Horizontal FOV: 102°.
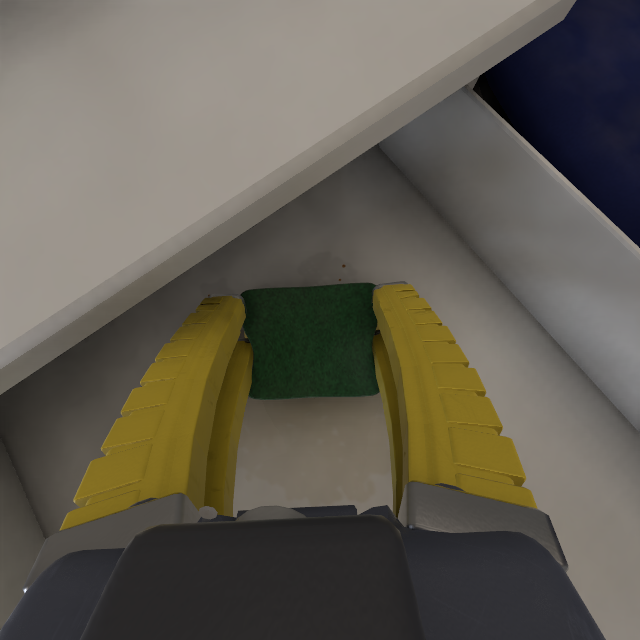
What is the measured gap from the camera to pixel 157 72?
8.8cm

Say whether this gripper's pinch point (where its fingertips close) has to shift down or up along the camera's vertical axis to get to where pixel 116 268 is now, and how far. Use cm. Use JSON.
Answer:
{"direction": "up", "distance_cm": 1.9}

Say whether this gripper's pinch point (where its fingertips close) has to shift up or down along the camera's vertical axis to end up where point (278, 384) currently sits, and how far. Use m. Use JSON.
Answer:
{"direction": "down", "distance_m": 0.033}

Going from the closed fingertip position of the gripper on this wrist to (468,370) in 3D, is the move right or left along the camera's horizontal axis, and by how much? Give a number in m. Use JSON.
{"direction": "right", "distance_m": 0.051}

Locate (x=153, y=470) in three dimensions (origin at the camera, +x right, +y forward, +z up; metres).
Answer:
(-0.039, 0.061, -0.035)

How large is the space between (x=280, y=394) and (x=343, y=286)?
0.073 metres

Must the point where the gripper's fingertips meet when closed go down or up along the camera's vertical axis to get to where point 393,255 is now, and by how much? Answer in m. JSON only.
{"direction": "up", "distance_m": 0.052}

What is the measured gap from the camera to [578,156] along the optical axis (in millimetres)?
235

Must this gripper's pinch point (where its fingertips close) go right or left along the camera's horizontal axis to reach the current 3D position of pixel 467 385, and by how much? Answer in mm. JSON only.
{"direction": "right", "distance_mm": 48}

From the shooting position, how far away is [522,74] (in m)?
0.253

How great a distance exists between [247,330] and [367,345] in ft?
0.225

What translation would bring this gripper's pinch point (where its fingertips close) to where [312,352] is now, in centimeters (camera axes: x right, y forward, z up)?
(0.1, 0.5, -1.5)

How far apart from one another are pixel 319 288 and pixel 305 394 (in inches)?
2.49

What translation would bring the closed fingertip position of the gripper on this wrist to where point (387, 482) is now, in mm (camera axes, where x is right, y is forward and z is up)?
(49, 20, -101)

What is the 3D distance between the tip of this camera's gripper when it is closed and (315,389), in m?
0.036

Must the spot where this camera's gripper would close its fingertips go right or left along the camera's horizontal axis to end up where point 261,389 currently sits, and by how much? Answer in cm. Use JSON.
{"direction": "left", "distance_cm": 2.7}

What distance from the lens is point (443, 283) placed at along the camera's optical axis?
0.619ft

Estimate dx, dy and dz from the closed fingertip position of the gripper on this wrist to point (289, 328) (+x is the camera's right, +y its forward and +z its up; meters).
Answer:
(-0.013, 0.007, -0.001)

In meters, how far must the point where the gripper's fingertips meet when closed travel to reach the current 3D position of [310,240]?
0.083

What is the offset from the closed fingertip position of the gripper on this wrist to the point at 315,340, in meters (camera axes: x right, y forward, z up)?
(0.003, 0.006, -0.008)
